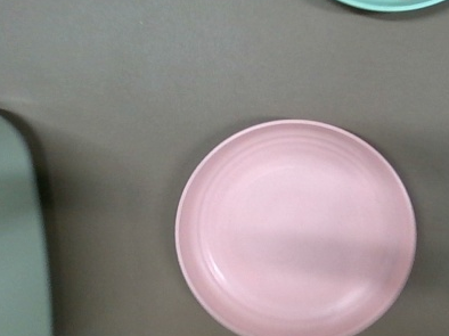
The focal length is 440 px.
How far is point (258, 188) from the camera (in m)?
0.380
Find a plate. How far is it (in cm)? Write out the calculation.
Position in the image: (295, 226)
Opposite edges: (176, 234), (415, 234)
Apparent size = 415 − 176 = 239 px
True size ≈ 20.2 cm
Depth = focal length × true size / apparent size = 440 × 20.2 / 239 = 37.2 cm
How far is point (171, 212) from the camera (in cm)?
38.9
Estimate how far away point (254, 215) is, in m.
0.387
